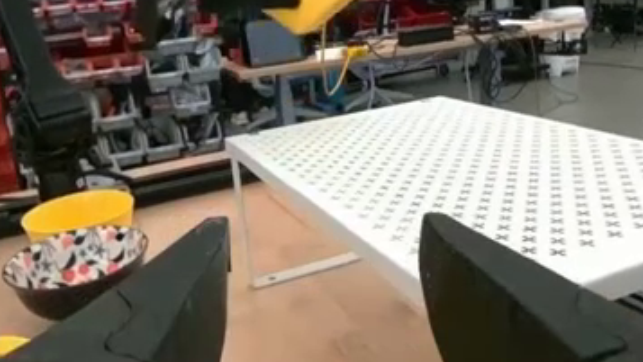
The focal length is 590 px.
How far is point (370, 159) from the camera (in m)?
0.39
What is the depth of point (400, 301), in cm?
47.1
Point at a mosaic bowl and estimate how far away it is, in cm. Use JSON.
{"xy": [71, 267], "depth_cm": 53.4}
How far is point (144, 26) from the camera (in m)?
0.44
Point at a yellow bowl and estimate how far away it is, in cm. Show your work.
Location: (94, 208)
Endpoints: (22, 223), (132, 204)
Span in the image = sqrt((132 - 22)^2 + (223 - 204)^2) = 112 px
Physical span: about 11.5 cm
Distance = focal length * physical span / span in the image = 590 * 11.5 / 112 = 60.6 cm
